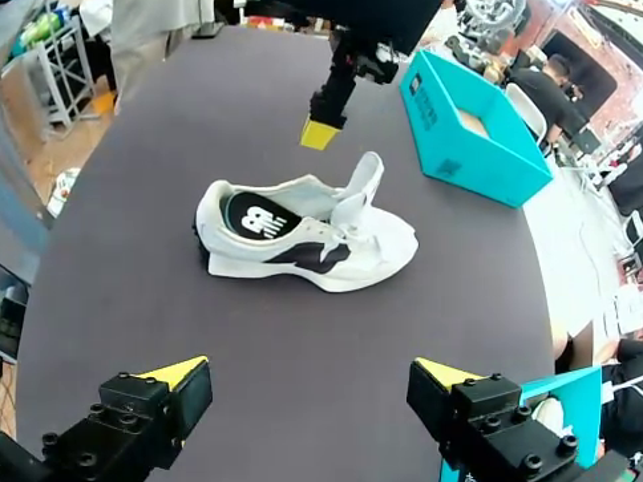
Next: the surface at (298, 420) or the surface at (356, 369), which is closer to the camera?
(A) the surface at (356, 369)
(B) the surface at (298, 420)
B

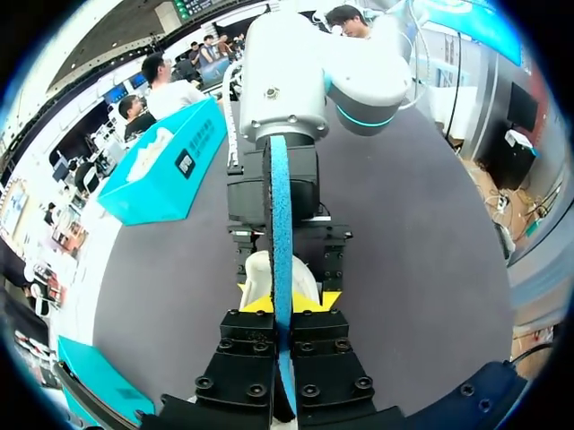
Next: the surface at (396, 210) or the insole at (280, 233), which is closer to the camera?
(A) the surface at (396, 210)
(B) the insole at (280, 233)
B

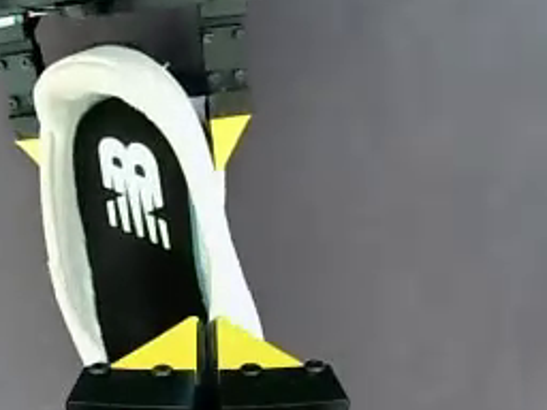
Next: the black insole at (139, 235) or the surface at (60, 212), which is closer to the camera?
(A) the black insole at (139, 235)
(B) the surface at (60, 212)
B

